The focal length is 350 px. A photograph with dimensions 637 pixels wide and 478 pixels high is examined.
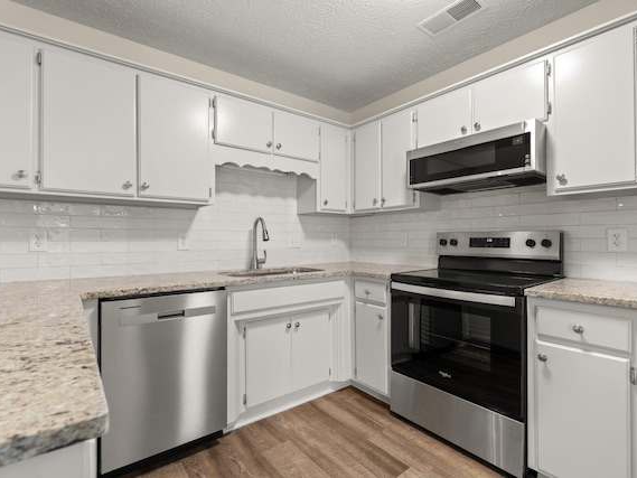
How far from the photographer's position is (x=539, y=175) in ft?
6.42

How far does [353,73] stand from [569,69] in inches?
55.9

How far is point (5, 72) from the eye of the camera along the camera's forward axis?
168cm

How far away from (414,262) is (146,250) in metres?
2.05

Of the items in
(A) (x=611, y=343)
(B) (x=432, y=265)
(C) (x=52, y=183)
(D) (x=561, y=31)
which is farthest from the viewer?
(B) (x=432, y=265)

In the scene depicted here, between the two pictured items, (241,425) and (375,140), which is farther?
(375,140)

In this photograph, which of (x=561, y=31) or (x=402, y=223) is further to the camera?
(x=402, y=223)

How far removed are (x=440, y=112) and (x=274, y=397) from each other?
7.26ft

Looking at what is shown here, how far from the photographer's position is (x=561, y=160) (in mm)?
1885

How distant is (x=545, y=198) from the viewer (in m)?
2.19

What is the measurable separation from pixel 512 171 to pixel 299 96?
1966 millimetres

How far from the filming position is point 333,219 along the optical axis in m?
3.43

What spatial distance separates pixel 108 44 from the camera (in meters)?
2.23

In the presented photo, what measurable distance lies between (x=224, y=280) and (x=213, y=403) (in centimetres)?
70

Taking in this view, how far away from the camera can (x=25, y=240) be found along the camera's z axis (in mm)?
1977

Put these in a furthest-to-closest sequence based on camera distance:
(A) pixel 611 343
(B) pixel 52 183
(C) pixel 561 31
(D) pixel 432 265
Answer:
(D) pixel 432 265
(C) pixel 561 31
(B) pixel 52 183
(A) pixel 611 343

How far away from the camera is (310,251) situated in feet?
10.7

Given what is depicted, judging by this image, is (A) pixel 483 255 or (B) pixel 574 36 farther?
(A) pixel 483 255

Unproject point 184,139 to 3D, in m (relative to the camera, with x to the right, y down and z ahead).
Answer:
(-0.85, -0.63, 2.21)

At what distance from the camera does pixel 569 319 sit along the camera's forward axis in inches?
62.8

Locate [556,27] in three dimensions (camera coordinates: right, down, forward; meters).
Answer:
(1.45, -1.28, 2.18)

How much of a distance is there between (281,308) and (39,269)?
4.70ft

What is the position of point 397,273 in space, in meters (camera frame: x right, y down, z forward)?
(0.52, 0.23, 2.33)
